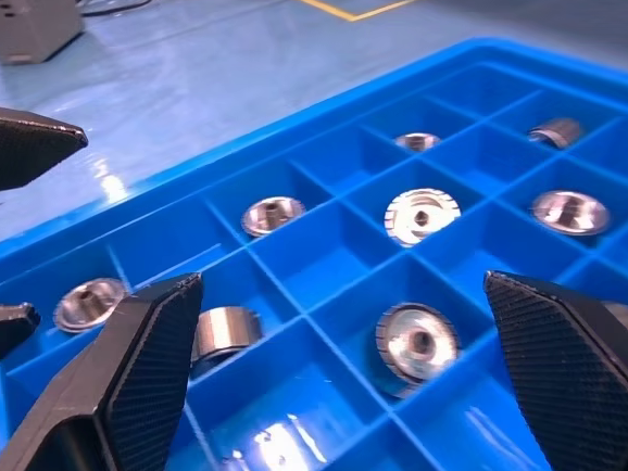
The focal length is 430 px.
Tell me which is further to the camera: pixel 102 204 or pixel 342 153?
pixel 342 153

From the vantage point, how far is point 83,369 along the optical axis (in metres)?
0.06

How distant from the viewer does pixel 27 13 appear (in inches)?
19.29

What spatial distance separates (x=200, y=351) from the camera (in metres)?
0.18

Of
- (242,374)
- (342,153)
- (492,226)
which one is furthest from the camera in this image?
(342,153)

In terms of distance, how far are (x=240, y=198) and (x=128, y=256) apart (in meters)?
0.07

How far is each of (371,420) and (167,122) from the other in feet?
1.08

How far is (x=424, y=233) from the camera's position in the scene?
0.22 meters

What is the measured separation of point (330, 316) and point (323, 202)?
0.236 ft

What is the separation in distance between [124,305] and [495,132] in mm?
237

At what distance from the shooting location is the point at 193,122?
1.274ft

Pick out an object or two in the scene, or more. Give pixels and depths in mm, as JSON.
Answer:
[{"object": "grey box", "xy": [24, 15], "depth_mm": 491}]

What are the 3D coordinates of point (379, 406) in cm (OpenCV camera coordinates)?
(2.2, 5.9, 14.8)

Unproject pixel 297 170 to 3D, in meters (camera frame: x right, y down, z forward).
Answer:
(-0.010, -0.037, 0.246)

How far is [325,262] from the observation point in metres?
0.23

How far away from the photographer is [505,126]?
26.3 cm

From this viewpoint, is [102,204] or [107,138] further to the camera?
[107,138]

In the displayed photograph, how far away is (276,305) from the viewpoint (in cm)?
20.0
